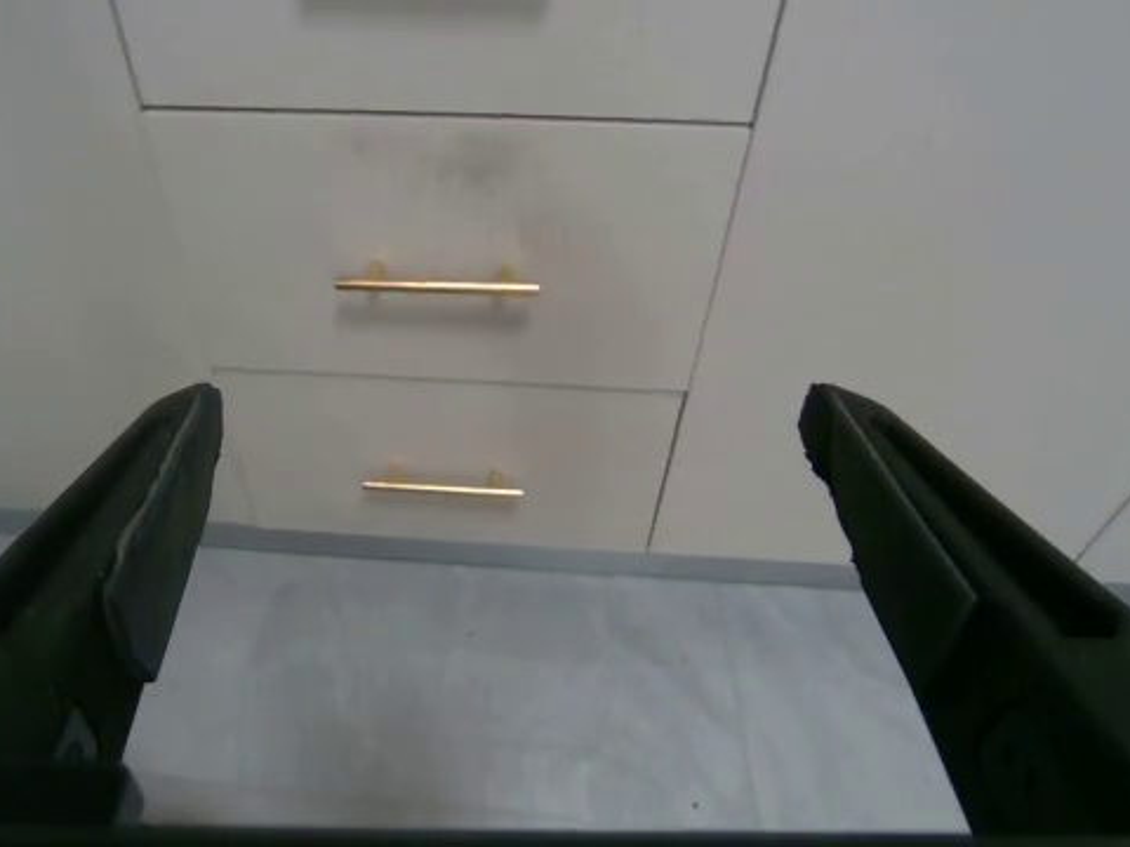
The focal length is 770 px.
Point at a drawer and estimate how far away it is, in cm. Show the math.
Pixel: (493, 57)
Edge pixels: (133, 61), (763, 61)
Size in pixels = 763 - 133 = 630 px
Physical size ≈ 39.3 cm
Depth = focal length * physical size / size in pixels = 770 * 39.3 / 630 = 48.0 cm
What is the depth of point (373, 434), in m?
0.703
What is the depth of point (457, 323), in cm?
61.5
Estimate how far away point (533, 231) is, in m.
0.556
